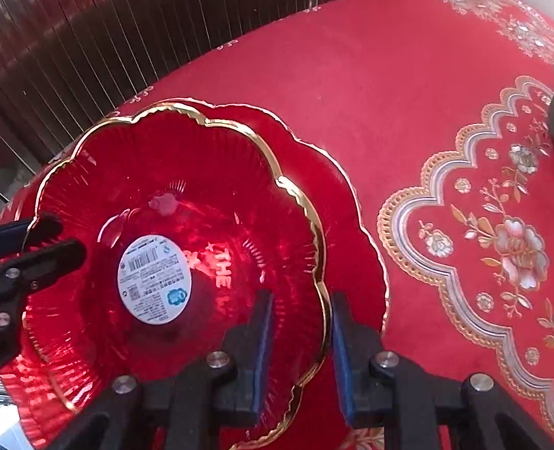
### Check whether the distance from the camera to the surface at (455, 212) is below 30 cm.
Yes

### From where this photo was taken, how far away is the surface at (351, 192)?
The depth of the surface at (351, 192) is 12.0 cm.

### When you look at this picture and think about how far things are from the camera, which would you say is nearer, the surface at (54, 188) or the surface at (201, 387)?
Of the surface at (54, 188) and the surface at (201, 387), nearest the camera position is the surface at (201, 387).

### What's the camera's distance to the surface at (283, 91)?
The surface at (283, 91) sits 22.1 cm from the camera.

### Compare the depth of the surface at (167, 175) and the surface at (259, 308). Which is farther?
Of the surface at (167, 175) and the surface at (259, 308), the one farther from the camera is the surface at (167, 175).

### Straight-line distance, the surface at (351, 192) to the surface at (455, 212)?
Measured in 3D, the distance from the surface at (351, 192) to the surface at (455, 212) is 9.1 cm.

### Please compute the straight-line distance between the surface at (259, 308) and the surface at (201, 387).
The actual distance between the surface at (259, 308) and the surface at (201, 387) is close to 4.1 cm.

